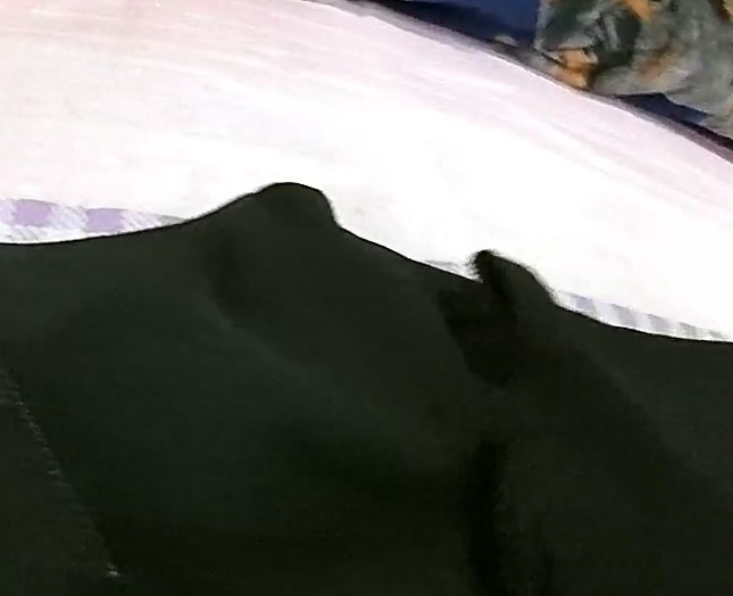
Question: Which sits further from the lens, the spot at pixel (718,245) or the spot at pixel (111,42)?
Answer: The spot at pixel (718,245) lies farther out.

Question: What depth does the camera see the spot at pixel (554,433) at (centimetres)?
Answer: 22.5 centimetres from the camera.

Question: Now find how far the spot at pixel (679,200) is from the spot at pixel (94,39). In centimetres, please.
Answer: About 38.4 centimetres.

